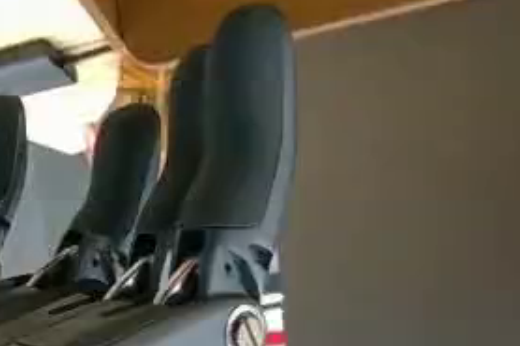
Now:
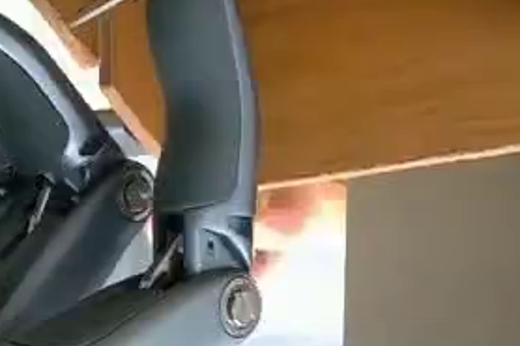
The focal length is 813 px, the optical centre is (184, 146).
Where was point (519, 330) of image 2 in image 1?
[418, 191]
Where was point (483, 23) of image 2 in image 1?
out of view
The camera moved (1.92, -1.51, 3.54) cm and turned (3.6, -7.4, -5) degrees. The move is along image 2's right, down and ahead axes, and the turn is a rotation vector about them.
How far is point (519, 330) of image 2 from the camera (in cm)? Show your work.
Same point in image 1: (418, 191)
Lens distortion: small
With the camera's turn undone = (418, 191) rotated by (-3.6, 7.4, 5) degrees = (531, 272)
Parallax in y = 272 - 330 = -58 px
Pixels from centre = 272 - 146 = 126 px
Depth = (focal length × move down - pixels from centre × move ahead) / parallax = (813 × (-1.51) - 126 × 3.54) / (-58) = (-1227.63 - 446.04) / (-58) = -1673.67 / (-58) = 28.9 cm
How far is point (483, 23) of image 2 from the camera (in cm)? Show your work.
Same point in image 1: out of view, so can't triangulate
Depth ≈ 16.3 cm
